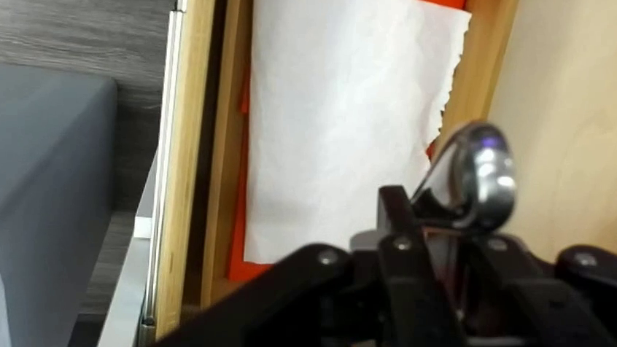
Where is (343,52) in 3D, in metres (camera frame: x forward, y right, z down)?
(0.333, 0.022, -0.076)

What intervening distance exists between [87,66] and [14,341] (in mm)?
692

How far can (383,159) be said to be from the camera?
14.42 inches

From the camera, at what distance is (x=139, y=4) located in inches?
39.58

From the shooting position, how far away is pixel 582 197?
42.4 centimetres

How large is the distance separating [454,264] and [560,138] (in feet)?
1.000

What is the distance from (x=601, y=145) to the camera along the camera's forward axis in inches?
16.09

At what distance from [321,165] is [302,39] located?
0.280 feet

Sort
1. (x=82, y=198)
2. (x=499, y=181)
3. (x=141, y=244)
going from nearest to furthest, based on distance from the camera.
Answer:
(x=499, y=181), (x=141, y=244), (x=82, y=198)

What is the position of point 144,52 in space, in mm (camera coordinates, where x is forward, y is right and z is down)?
(1040, -317, -233)

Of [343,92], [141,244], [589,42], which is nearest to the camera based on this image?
[343,92]

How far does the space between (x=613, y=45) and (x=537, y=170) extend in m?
0.104

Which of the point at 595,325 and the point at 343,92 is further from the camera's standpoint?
the point at 343,92

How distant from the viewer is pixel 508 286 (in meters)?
0.105

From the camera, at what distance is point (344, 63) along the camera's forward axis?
1.102ft

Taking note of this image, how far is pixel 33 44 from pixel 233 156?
83.2cm

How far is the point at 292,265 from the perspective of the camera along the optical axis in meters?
0.118

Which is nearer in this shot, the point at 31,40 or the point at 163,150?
the point at 163,150

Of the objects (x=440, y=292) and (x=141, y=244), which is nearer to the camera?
(x=440, y=292)

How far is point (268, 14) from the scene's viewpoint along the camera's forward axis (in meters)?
0.316

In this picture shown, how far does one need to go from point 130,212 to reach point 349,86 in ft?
2.999

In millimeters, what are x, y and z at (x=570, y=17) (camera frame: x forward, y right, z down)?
(368, 183, -109)

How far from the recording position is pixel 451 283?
0.142 meters
